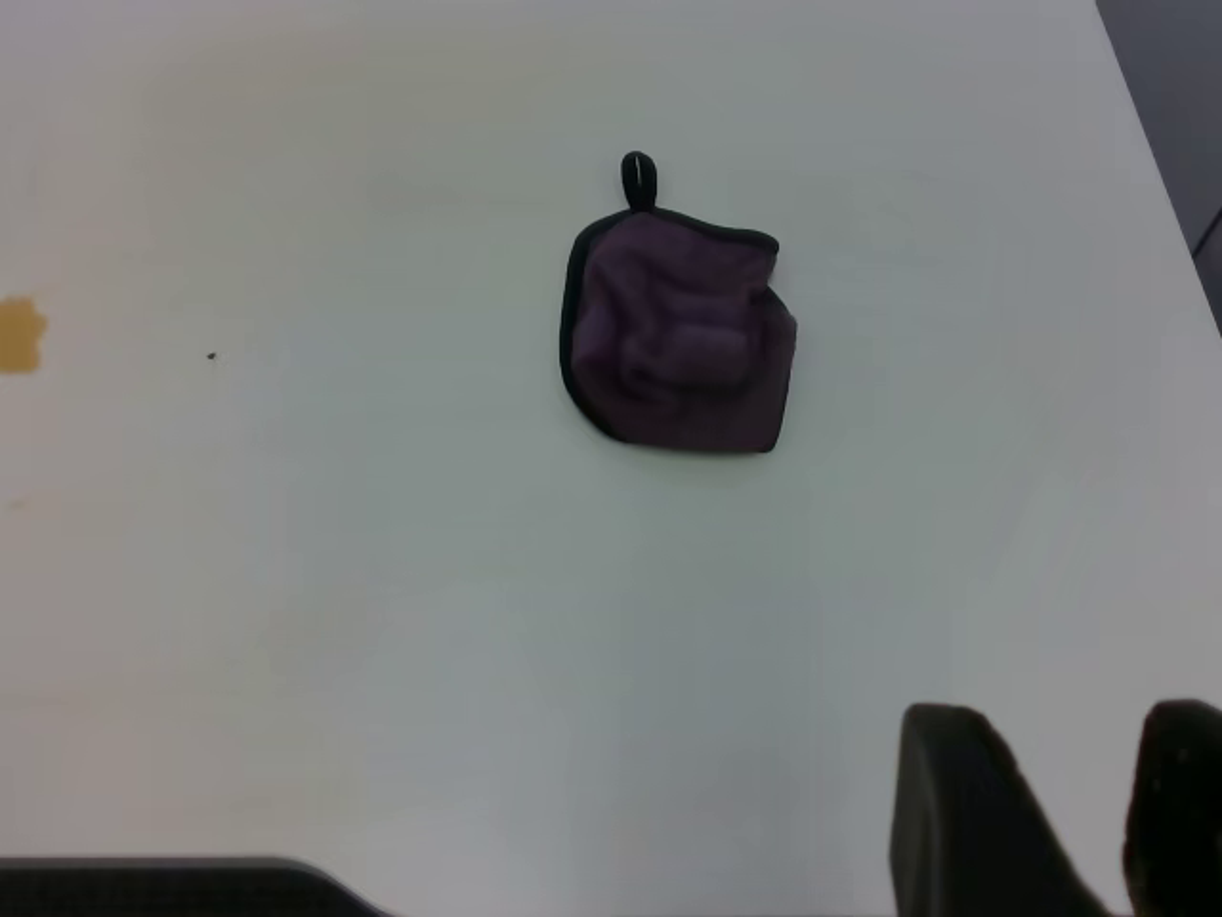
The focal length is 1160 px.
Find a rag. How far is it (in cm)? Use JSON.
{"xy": [678, 354], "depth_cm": 55.5}
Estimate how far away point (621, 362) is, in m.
0.557
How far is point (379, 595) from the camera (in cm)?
51.5
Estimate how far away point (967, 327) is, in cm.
60.3
